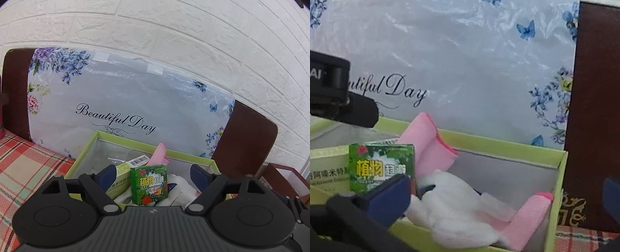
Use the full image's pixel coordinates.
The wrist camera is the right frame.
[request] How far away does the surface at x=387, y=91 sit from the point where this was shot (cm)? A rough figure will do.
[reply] 35cm from the camera.
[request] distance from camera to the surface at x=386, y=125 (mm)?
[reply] That's 359mm.
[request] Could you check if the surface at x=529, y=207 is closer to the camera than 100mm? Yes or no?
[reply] no
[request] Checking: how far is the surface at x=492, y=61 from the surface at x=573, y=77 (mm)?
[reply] That's roughly 83mm.
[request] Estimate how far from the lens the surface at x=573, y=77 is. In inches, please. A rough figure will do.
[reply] I'd estimate 11in.
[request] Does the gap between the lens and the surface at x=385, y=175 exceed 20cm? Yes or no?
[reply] yes
